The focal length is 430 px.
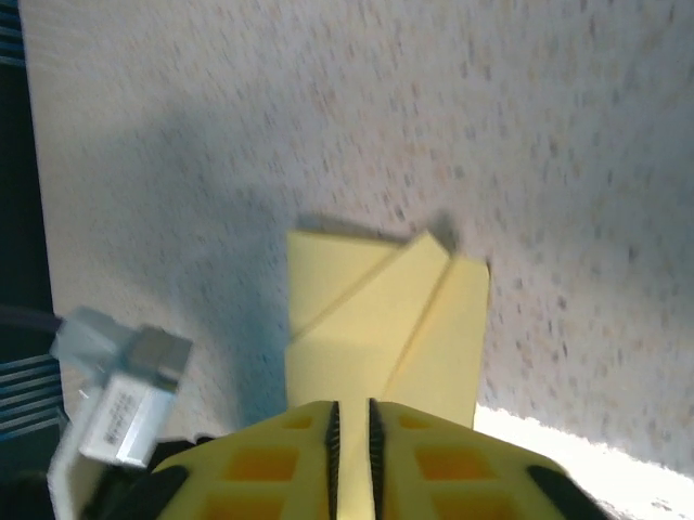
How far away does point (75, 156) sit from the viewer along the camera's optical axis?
1.471 feet

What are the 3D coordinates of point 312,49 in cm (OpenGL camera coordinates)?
(-1.5, 9.3, -18.2)

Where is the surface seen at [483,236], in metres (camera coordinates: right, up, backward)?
(0.044, 0.009, -0.138)

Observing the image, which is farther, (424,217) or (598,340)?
(424,217)

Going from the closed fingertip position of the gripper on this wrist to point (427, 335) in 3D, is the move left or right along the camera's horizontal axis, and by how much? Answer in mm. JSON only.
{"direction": "right", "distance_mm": 28}

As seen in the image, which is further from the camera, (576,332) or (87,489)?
(87,489)

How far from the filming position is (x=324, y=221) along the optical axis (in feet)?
0.623

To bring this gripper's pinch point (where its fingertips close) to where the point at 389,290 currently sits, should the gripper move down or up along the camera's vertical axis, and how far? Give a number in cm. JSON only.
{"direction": "up", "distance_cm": 2.4}

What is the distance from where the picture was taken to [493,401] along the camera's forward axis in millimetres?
143

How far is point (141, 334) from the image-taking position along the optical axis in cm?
17.5

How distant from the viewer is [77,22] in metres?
0.390

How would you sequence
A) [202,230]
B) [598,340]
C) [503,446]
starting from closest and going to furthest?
[503,446] < [598,340] < [202,230]

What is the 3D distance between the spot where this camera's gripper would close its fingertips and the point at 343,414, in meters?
0.110

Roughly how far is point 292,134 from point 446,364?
0.123 meters

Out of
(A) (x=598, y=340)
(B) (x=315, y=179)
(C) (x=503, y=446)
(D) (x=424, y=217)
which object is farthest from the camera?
(B) (x=315, y=179)

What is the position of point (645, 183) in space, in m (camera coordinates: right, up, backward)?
(0.075, 0.020, -0.106)

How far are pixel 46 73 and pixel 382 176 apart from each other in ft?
1.723

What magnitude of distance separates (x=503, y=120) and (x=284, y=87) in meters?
0.111

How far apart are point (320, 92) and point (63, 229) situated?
1.588 feet

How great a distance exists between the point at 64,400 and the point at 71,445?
1.979 ft

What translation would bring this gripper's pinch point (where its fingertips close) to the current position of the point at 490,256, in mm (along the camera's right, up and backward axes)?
(45, 37, -45)

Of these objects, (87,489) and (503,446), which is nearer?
(503,446)

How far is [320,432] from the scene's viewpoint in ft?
0.241

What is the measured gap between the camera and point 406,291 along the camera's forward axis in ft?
0.536

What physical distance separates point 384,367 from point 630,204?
0.106 metres

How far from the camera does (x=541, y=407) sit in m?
0.132

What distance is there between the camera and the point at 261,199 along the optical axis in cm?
22.1
